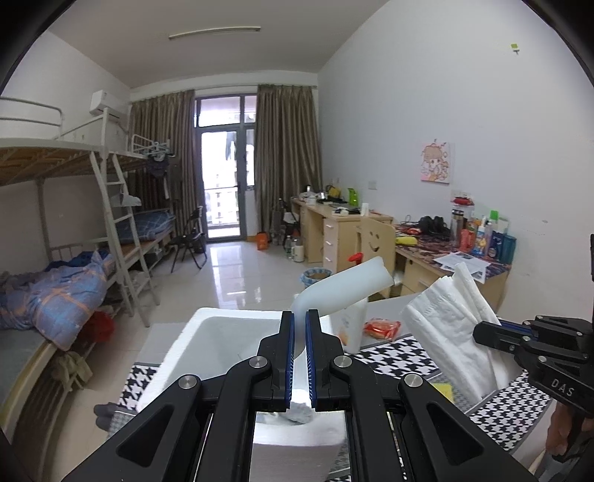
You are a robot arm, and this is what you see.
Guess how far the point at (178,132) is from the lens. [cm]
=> 291.9cm.
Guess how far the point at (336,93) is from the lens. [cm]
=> 264.7cm.
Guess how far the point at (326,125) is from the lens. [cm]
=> 320.0cm.
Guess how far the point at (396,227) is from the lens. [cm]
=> 152.9cm.
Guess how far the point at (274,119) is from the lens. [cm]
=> 323.9cm.
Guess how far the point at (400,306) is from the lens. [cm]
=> 57.0cm.
